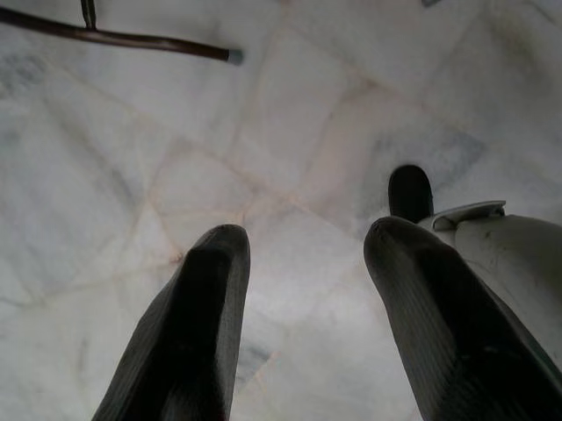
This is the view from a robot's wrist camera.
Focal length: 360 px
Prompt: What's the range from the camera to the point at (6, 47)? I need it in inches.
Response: 30 inches

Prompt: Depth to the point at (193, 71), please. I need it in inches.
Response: 26 inches

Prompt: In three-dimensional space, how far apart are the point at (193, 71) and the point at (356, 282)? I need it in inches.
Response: 20 inches

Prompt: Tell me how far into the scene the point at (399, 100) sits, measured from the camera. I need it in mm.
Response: 618 millimeters

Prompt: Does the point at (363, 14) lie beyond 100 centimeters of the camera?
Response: nope

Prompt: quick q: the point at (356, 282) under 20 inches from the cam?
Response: nope

